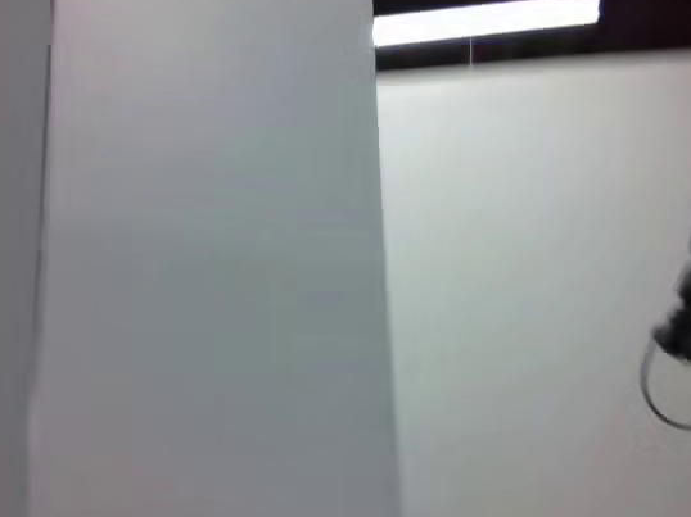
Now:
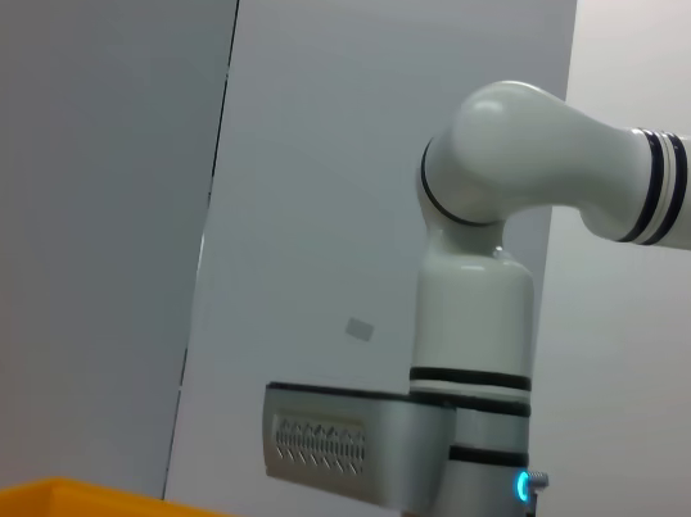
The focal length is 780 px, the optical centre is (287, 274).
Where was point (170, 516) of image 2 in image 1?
out of view
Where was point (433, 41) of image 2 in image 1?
[253, 251]
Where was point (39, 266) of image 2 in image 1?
out of view
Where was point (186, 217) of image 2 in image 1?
[0, 482]
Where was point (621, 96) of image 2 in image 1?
[426, 244]
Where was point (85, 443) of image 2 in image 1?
out of view
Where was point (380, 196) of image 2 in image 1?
[221, 419]
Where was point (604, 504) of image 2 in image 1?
out of view
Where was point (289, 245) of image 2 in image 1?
[126, 490]
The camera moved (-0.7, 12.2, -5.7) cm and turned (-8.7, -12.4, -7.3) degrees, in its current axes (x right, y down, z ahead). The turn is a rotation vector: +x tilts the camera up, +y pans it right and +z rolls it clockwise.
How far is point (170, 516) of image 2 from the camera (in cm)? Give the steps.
In image 1: out of view, so can't triangulate
Depth by eye ≈ 52.9 cm
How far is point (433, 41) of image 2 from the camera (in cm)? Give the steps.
In image 1: (253, 251)
Lens distortion: small
With the camera's turn undone = (253, 251) rotated by (8.7, 12.4, 7.3) degrees = (435, 136)
Parallax in y = 136 - 41 = 95 px
Pixels from centre = 136 - 274 = -138 px
Depth = (focal length · move down - pixels from centre · move ahead) / parallax = (780 · 12.2 - (-138) · (-5.7)) / 95 = (9516 - 786.6) / 95 = 8729.4 / 95 = 91.9 cm
